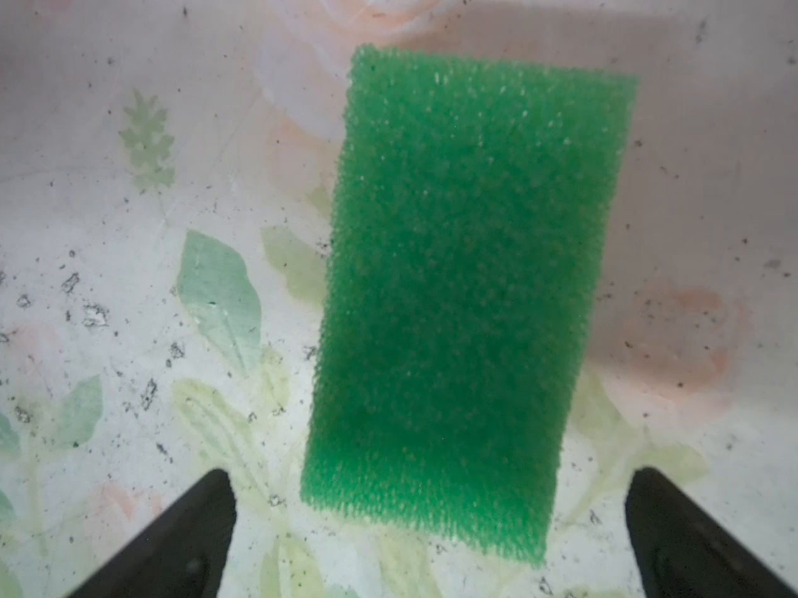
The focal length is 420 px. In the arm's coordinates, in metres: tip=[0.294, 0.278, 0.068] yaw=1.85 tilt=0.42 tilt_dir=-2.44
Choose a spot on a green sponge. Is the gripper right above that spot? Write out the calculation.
Green sponge: at (482, 150)
Spot straight below the gripper: (435, 460)
Offset right in the image ≈ 0.010 m
Offset up in the image ≈ 0.072 m
Image right, in the arm's axes = (cos(yaw), sin(yaw)) = (cos(1.85), sin(1.85)) = (-0.276, 0.961)
Image up, in the arm's axes = (-sin(yaw), cos(yaw)) = (-0.961, -0.276)
Move = offset right * image right + offset up * image up = 0.010 * (-0.276, 0.961) + 0.072 * (-0.961, -0.276) = (-0.072, -0.010) m
Goal = tip + move = (0.294, 0.278) + (-0.072, -0.010) = (0.222, 0.268) m
Length of the move = sqrt((-0.072)^2 + (-0.010)^2) = 0.073 m
Lined up (within 0.02 m)? 0.073 >= 0.02, so no
